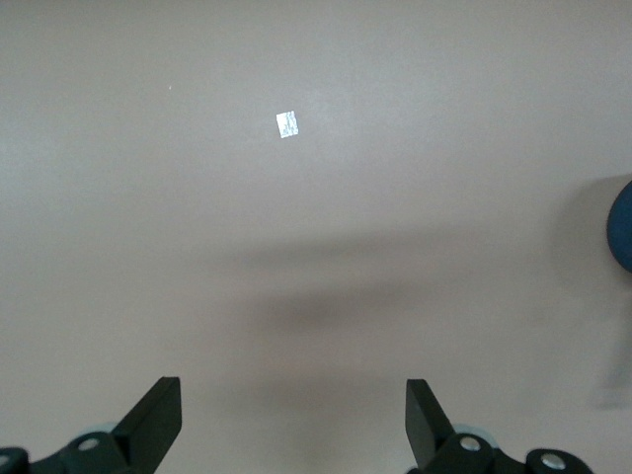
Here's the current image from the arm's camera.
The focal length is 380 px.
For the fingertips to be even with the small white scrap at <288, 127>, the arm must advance 0.360m.
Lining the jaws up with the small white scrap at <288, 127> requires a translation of 0.030m to the left and 0.182m up.
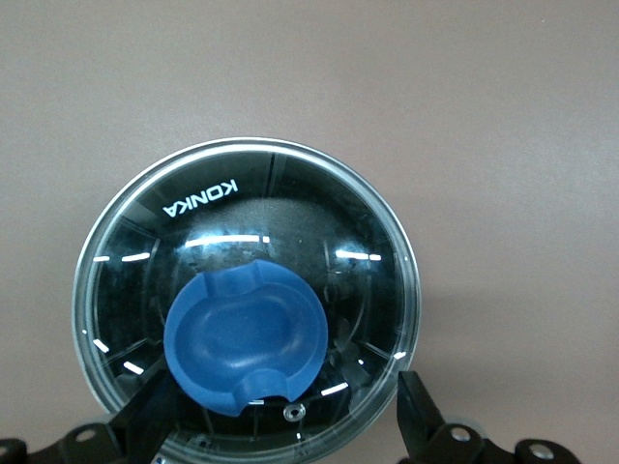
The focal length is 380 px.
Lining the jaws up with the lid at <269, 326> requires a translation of 0.007m to the left and 0.027m up.
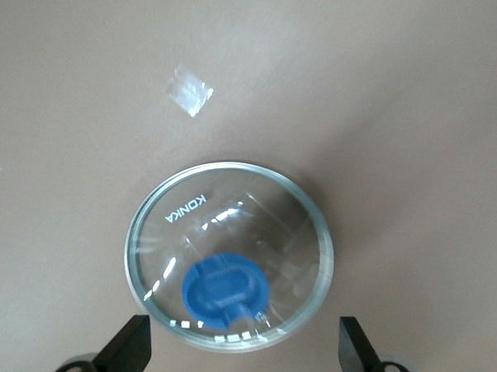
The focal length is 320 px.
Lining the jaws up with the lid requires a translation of 0.015m to the left and 0.021m up.
